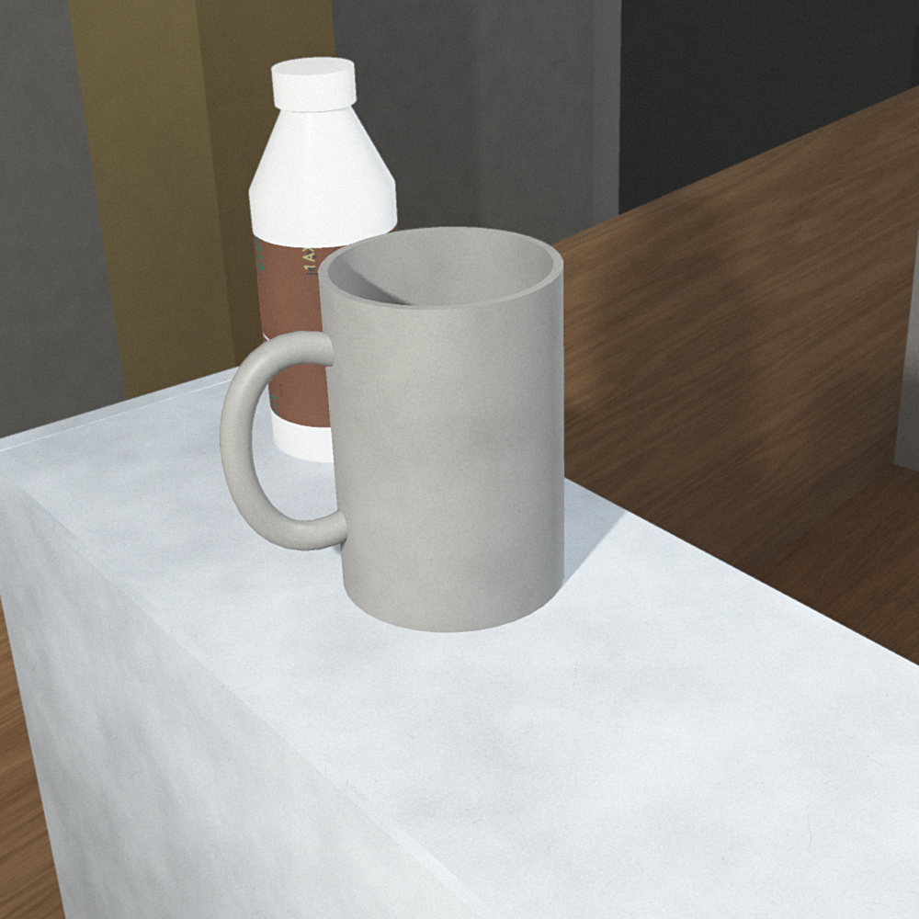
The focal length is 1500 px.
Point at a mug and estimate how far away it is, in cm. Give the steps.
Position in the image: (429, 425)
Edges: (391, 232), (391, 624)
Apparent span = 624 - 232 = 392 px
Actual span ~ 12.8 cm
Distance from the camera = focal length * actual span / apparent span = 1500 * 12.8 / 392 = 49.0 cm
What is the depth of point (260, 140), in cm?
179.4
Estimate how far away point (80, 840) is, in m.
0.654
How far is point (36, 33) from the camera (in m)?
3.249
